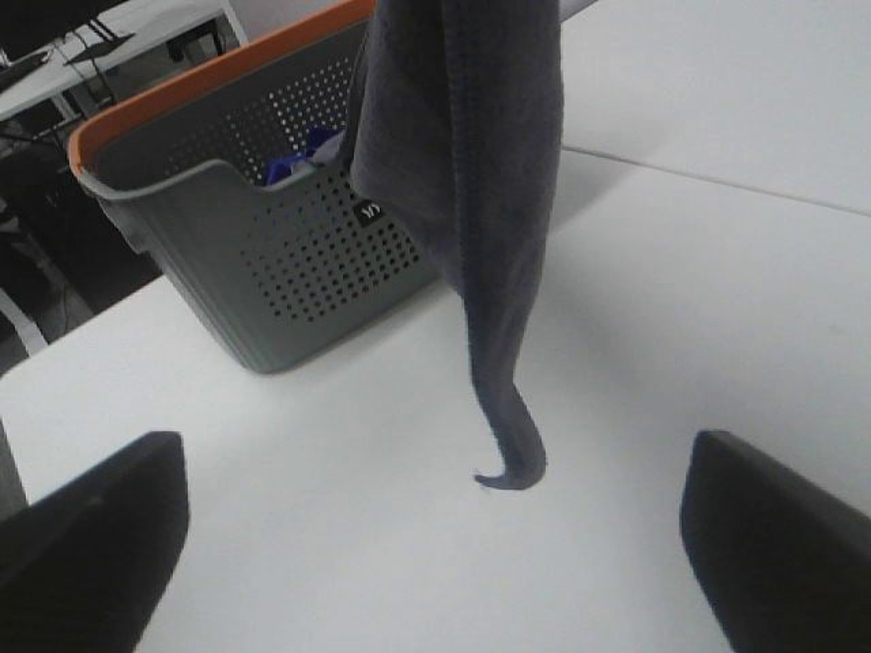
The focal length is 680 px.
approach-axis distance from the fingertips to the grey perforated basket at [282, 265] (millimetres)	378
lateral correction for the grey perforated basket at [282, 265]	left
